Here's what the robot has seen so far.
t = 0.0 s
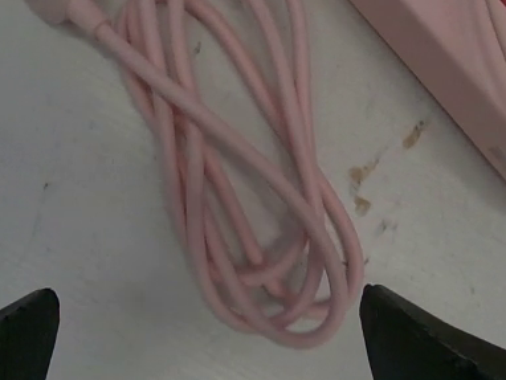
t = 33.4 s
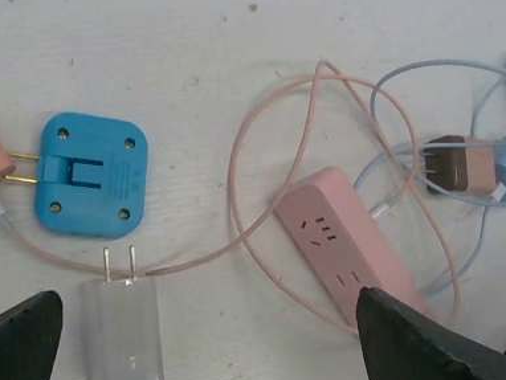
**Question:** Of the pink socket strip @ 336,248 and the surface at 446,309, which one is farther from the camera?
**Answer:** the surface at 446,309

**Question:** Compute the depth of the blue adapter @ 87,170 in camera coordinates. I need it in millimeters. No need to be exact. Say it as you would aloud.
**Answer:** two hundred seventy-three millimetres

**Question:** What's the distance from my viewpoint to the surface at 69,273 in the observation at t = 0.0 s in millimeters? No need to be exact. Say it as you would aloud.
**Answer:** two hundred twenty-seven millimetres

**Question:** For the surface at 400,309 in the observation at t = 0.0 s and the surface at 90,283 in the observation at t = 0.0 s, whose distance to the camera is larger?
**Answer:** the surface at 90,283 in the observation at t = 0.0 s

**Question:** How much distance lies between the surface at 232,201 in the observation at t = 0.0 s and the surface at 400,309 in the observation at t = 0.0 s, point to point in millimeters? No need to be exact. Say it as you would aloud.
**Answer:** one hundred twenty millimetres

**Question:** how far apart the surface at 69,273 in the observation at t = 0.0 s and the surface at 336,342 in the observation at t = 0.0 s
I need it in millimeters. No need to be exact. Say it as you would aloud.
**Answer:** one hundred twenty-seven millimetres

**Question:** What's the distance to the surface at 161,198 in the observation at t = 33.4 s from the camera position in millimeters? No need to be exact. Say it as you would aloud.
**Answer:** three hundred three millimetres

